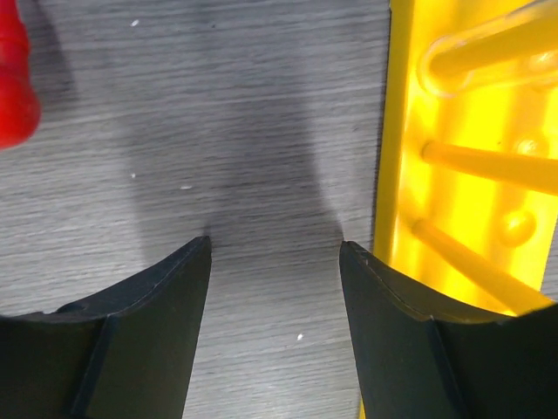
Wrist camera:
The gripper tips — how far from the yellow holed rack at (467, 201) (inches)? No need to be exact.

roughly 3 inches

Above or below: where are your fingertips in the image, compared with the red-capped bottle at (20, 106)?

below

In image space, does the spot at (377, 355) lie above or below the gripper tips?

below

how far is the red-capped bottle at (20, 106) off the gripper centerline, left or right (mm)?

left by 75 millimetres

